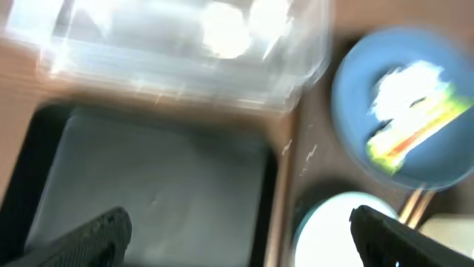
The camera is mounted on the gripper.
how far left right up down to get on the tub located at <170, 51>
A) 3.6 in to the right, 1.2 in down
B) 3.6 in to the left, 1.2 in down
C) 3.6 in to the right, 1.2 in up
D) 3.6 in to the left, 1.2 in up
D
how far left right up down to get on the bowl located at <334, 230>
A) 4.5 in to the left, 6.2 in up
B) 4.5 in to the right, 6.2 in down
C) 4.5 in to the left, 6.2 in down
D) 4.5 in to the right, 6.2 in up
B
To grab the black tray located at <148, 185>, do I steer left or right?
A) right
B) left
B
Please report the left/right offset of the plate located at <358, 95> from the gripper.
A) 6.5 in to the left
B) 6.5 in to the right
B
